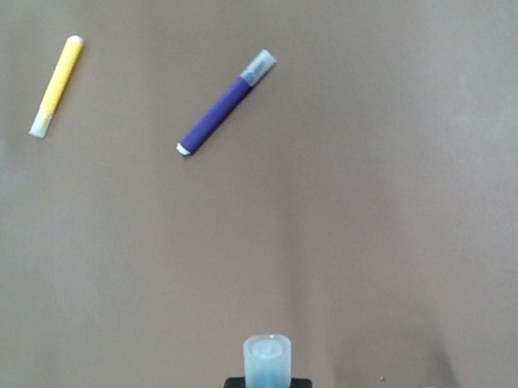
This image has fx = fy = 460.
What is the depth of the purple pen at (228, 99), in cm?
46.0
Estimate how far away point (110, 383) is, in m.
0.460
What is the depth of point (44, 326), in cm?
50.9
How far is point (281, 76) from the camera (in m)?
0.447
